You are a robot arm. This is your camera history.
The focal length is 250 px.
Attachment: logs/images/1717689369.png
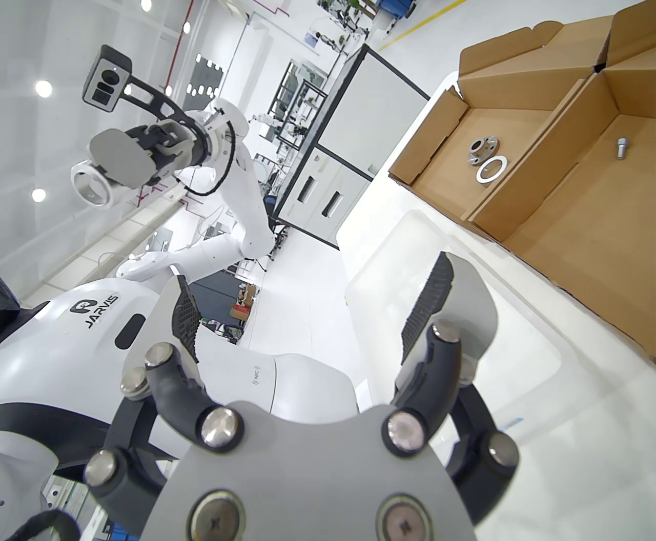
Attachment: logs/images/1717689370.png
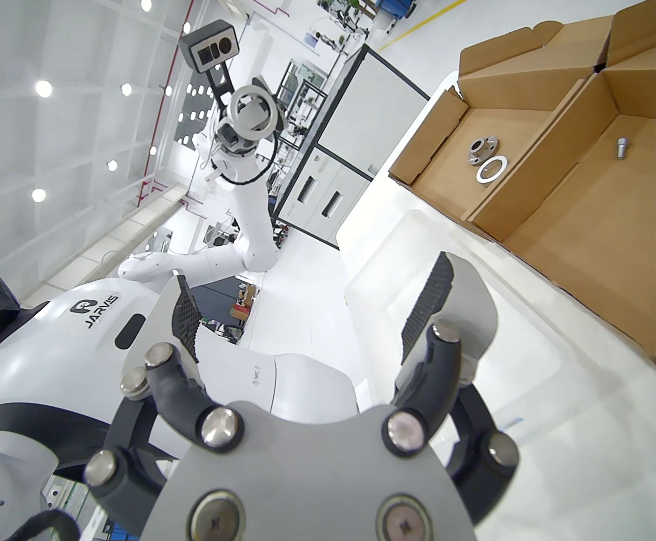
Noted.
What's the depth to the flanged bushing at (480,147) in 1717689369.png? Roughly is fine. 41 cm.
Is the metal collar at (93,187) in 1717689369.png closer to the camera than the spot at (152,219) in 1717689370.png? Yes.
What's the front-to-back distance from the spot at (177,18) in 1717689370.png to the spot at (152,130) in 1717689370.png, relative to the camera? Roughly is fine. 91 cm.
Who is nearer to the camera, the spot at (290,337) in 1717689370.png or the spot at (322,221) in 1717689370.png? The spot at (322,221) in 1717689370.png.
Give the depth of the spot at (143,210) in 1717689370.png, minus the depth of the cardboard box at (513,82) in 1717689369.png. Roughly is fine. 560 cm.
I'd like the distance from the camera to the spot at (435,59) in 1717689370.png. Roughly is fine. 234 cm.
